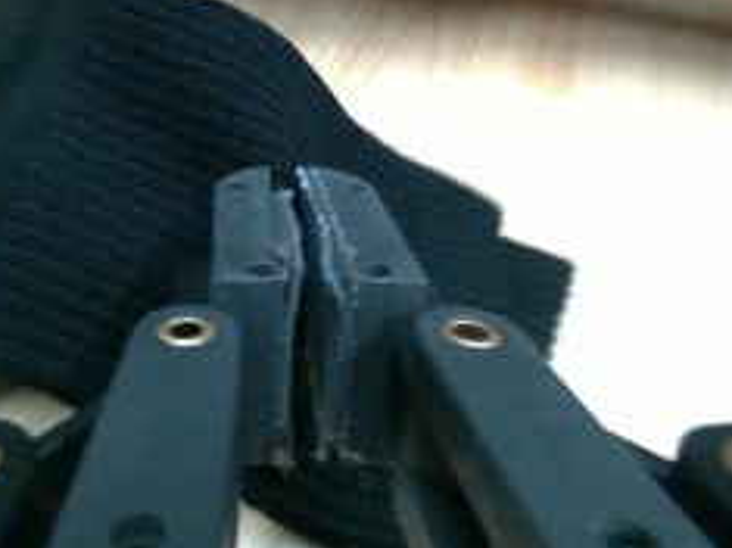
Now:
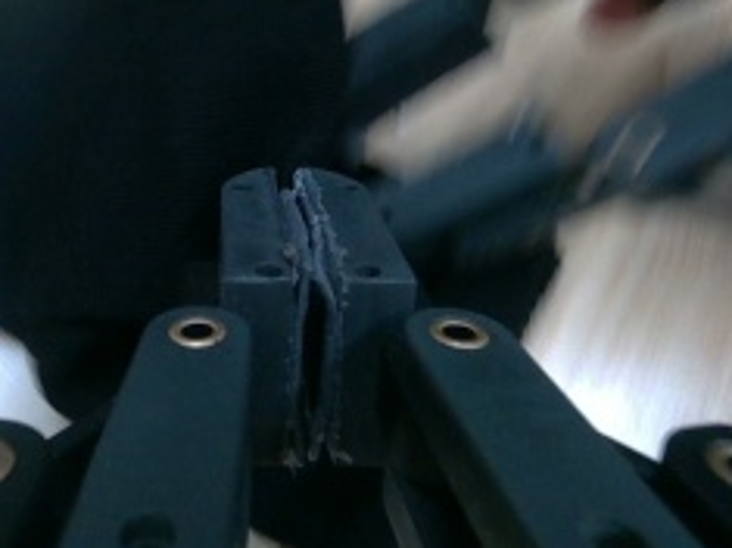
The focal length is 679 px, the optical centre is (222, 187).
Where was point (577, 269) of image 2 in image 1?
hidden
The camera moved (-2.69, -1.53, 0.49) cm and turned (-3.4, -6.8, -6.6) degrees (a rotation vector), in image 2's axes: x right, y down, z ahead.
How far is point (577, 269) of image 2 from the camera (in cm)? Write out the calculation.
Same point in image 1: hidden, so can't triangulate
Depth ~ 14.1 cm
